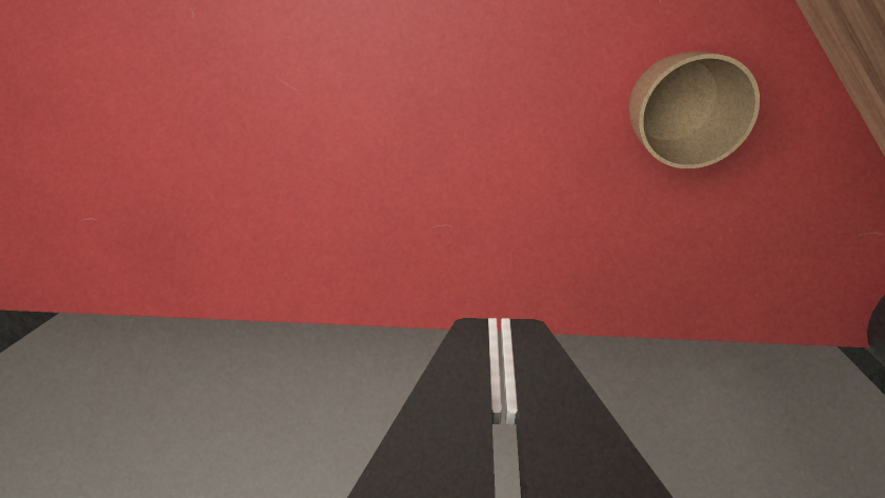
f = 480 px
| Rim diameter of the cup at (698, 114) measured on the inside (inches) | 1.8 |
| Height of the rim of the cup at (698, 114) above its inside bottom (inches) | 1.4 |
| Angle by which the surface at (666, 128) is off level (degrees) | 0 |
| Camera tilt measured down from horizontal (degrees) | 63 |
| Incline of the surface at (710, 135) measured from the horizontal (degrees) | 83 |
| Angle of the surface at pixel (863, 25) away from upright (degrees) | 0 |
